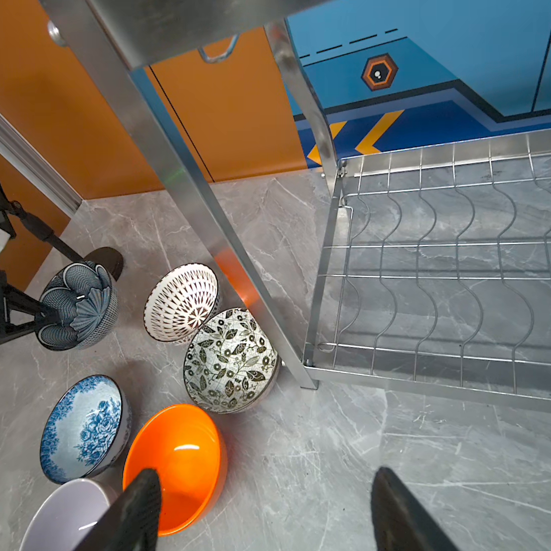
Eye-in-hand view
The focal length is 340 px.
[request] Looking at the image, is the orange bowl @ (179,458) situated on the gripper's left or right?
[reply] Left.
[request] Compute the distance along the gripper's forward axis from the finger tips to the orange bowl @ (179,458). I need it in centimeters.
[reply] 19.5 cm.
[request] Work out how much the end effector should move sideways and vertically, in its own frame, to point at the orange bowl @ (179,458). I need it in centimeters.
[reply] Left 9.7 cm; down 22.9 cm.
